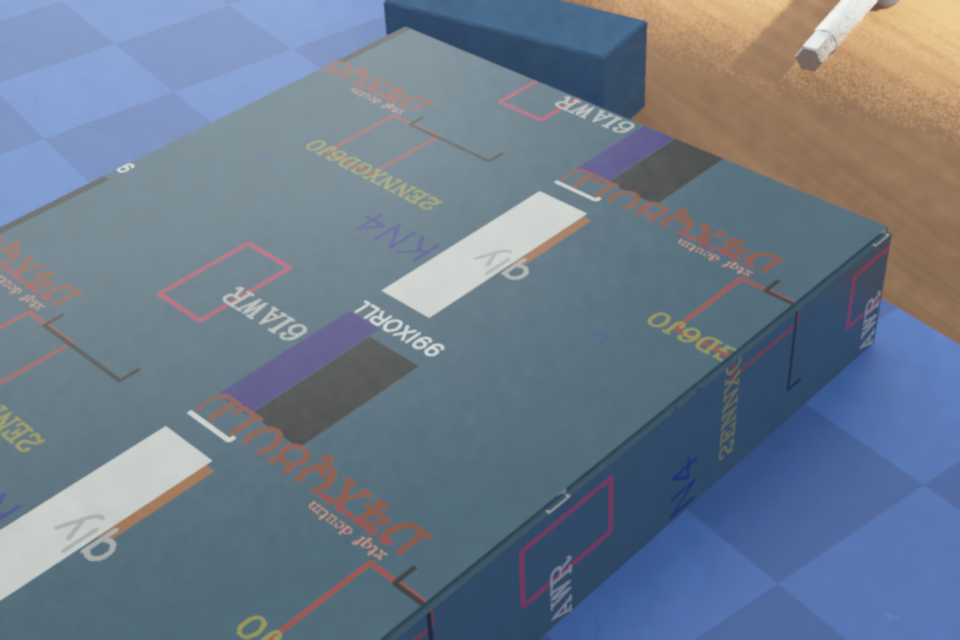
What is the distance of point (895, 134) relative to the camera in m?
0.347

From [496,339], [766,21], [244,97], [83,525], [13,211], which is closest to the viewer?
[83,525]

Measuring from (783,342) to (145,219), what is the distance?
124 millimetres

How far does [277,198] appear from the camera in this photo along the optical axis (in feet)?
0.922

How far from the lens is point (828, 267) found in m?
0.255

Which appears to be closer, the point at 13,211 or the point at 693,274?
the point at 693,274

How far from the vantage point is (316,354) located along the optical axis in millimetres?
242

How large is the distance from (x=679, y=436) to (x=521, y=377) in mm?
28

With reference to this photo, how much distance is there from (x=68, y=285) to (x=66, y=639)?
84 mm

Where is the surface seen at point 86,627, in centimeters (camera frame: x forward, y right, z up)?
(19.7, -5.4, -4.3)

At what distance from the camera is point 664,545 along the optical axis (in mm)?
241

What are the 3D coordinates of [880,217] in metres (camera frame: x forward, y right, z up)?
(0.319, 0.090, 0.023)

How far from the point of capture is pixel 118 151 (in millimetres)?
351

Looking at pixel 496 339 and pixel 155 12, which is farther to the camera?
pixel 155 12

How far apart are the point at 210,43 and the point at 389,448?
0.206m

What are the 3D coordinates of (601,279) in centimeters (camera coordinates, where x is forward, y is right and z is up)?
(25.5, 2.2, 0.7)

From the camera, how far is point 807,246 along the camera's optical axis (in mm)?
261

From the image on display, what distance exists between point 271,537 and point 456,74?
14.1 cm

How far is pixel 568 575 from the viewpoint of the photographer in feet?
0.738

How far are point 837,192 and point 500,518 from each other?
6.05 inches

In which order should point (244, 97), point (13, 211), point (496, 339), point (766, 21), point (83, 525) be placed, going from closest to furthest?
point (83, 525) → point (496, 339) → point (13, 211) → point (244, 97) → point (766, 21)

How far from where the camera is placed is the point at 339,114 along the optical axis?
12.05 inches

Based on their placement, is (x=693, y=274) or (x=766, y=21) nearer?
(x=693, y=274)
